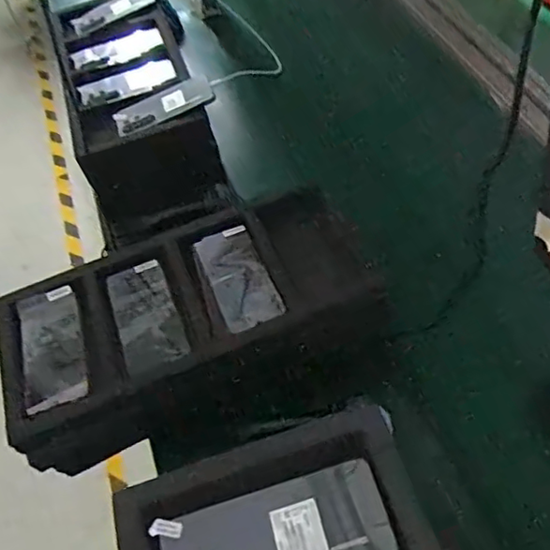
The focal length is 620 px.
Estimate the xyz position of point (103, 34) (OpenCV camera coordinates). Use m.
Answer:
(-0.326, -0.458, 1.163)

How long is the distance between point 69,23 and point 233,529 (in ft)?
3.418

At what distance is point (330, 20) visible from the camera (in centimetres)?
133.5

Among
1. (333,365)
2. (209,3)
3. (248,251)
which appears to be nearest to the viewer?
(333,365)

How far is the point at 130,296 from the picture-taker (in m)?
0.801

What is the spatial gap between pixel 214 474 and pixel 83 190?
1.806 metres

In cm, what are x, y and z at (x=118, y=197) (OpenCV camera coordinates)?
(-26.2, -13.1, 103.7)

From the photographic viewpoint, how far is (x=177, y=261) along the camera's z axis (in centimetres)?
84.0

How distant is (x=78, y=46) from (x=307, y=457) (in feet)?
3.257

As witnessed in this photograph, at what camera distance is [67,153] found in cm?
228.7

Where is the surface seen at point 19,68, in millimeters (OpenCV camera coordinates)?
(-1094, -882, 2636)

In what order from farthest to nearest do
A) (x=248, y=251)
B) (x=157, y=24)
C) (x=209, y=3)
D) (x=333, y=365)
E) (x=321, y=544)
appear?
1. (x=209, y=3)
2. (x=157, y=24)
3. (x=248, y=251)
4. (x=333, y=365)
5. (x=321, y=544)

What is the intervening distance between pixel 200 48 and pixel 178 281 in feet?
2.519

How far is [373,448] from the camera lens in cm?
48.1

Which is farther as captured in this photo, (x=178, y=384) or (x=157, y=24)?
(x=157, y=24)

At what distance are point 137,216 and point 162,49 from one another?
0.349 meters

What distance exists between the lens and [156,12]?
121.0 centimetres

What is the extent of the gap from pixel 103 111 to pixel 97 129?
0.071 m

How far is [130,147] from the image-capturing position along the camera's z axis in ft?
3.207

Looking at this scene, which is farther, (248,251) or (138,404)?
(248,251)

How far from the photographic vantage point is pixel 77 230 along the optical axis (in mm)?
2102

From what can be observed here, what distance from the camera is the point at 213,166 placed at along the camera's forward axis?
3.305 ft

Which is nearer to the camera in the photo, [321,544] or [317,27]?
[321,544]
